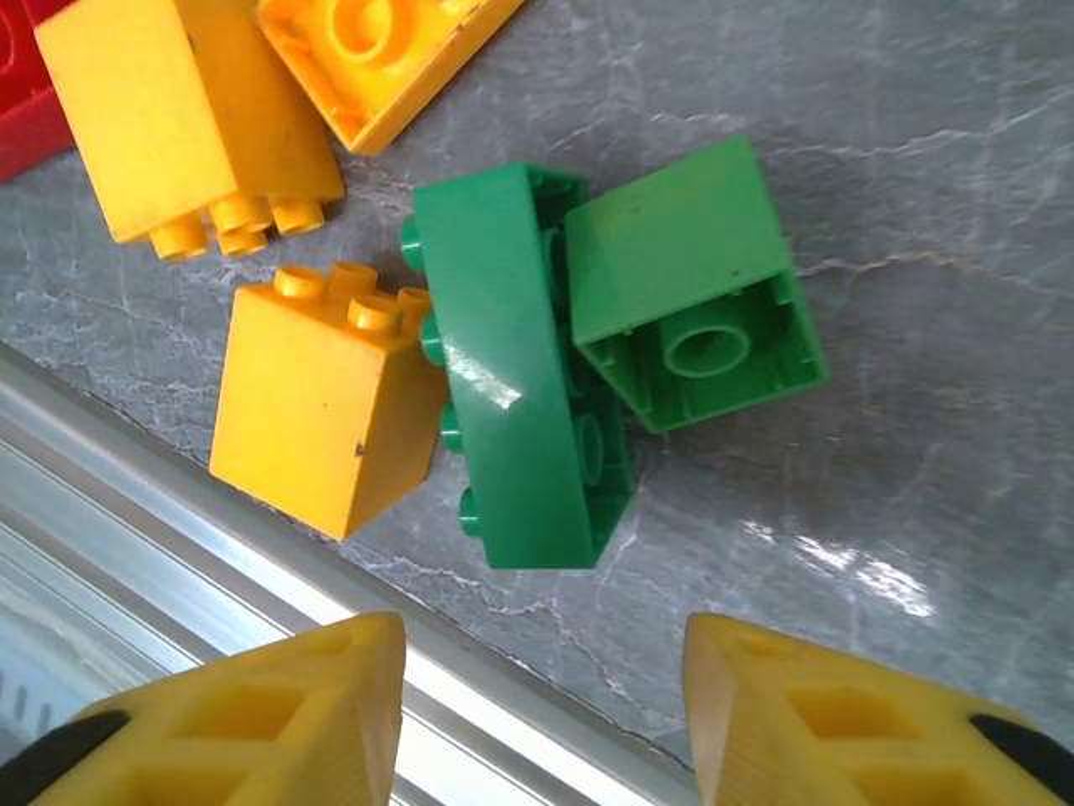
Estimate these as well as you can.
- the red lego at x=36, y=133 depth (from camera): 6 inches
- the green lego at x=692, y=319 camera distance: 4 inches
